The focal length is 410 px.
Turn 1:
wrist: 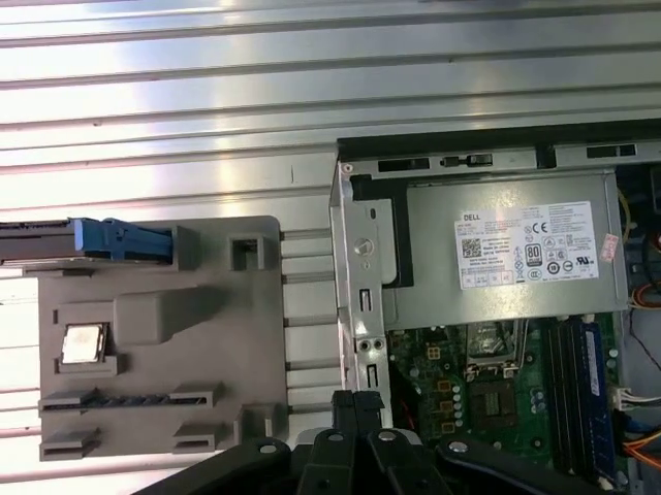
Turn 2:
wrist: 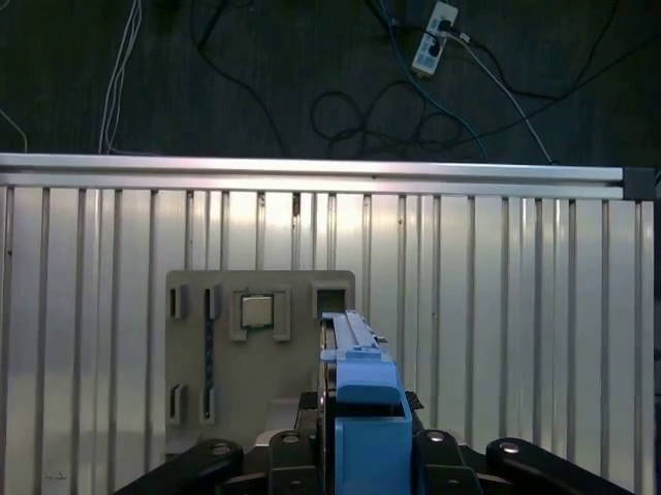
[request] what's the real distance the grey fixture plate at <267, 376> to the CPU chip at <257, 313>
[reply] ~2.8 inches
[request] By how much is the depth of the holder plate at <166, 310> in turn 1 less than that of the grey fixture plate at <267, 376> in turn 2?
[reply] 8.4 inches
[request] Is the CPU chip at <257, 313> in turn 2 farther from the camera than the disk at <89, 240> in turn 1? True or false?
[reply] true
